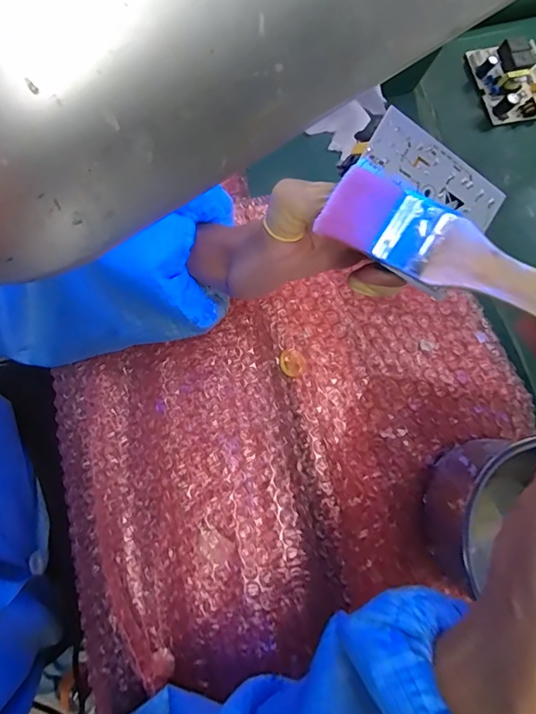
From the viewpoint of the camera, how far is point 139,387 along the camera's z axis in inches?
13.55

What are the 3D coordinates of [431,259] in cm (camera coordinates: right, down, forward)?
(6.2, -4.0, 17.9)

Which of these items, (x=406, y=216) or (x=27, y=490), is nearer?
(x=406, y=216)

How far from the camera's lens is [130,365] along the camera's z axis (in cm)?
34.5

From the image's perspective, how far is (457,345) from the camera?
36.2 cm

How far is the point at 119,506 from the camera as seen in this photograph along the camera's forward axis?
1.112ft

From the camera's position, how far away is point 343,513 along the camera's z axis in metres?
0.351

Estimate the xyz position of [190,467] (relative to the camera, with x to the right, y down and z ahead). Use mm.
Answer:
(-58, 75, 341)

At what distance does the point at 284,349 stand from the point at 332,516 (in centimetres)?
11.7

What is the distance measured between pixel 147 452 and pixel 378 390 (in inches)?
6.85

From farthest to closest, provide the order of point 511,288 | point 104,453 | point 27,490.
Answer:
point 27,490 → point 104,453 → point 511,288

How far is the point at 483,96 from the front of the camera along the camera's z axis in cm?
40.8

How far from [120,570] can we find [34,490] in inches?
5.93

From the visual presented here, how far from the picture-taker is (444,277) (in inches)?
7.04

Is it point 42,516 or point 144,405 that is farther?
point 42,516

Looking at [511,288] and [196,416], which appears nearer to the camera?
[511,288]

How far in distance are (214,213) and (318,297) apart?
0.109 m

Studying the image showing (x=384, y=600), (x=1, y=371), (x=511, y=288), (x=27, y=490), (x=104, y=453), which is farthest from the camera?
(x=1, y=371)

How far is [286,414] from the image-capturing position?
0.350m

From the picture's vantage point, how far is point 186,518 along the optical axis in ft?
1.115

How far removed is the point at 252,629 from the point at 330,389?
0.163 metres

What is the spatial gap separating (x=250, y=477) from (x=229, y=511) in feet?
0.088

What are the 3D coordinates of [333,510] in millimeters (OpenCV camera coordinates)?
(42, 100, 350)
